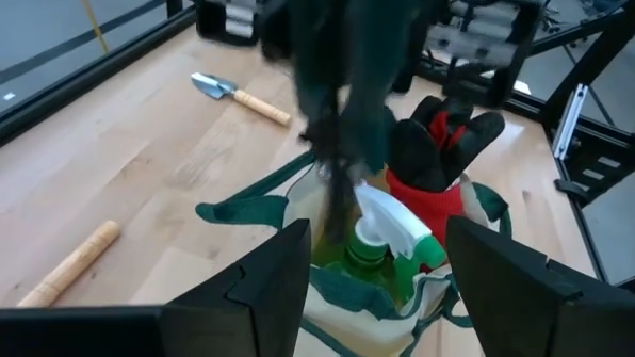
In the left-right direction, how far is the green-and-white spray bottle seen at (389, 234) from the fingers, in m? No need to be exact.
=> right: 0.02 meters
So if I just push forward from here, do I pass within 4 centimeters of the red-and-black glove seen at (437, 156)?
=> no
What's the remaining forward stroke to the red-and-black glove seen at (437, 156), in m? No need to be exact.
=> approx. 0.15 meters
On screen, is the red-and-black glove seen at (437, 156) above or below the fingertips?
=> above
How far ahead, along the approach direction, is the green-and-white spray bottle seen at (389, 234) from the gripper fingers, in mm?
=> approx. 104 millimeters
